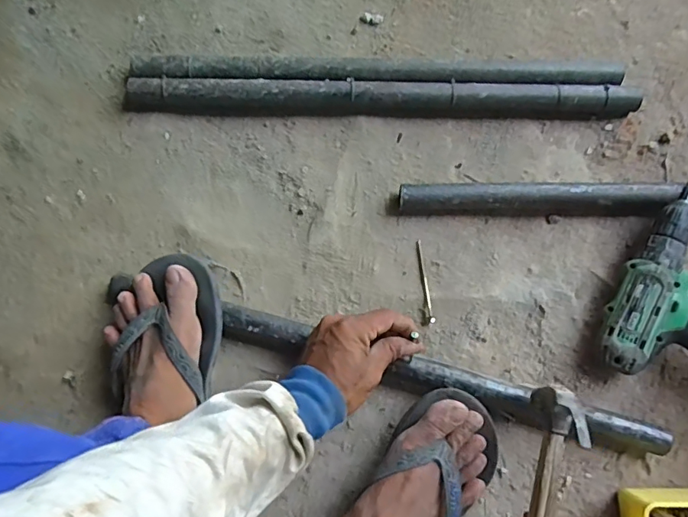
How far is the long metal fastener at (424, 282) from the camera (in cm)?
57.3
